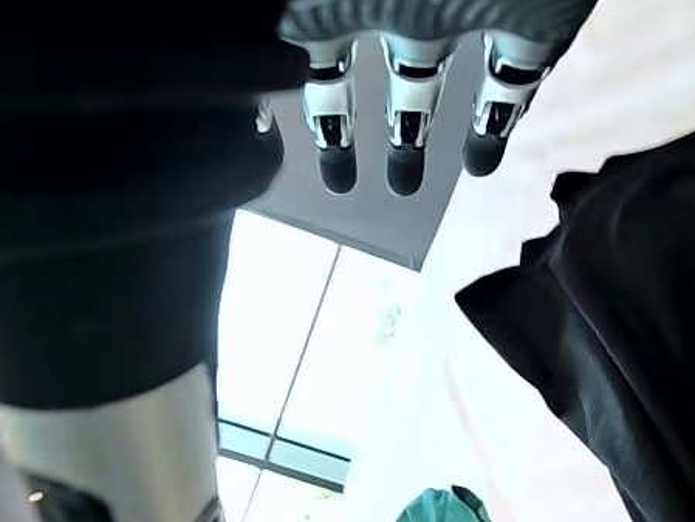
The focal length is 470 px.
pixel [429, 116] depth (from camera): 6.5 inches
pixel [110, 93]–pixel [568, 336] distance: 12.1 inches
pixel [568, 336] distance from lens: 11.6 inches
measured depth of pixel [219, 273]: 2.4 inches
camera distance pixel [658, 14] minus pixel [184, 422]: 10.1 inches
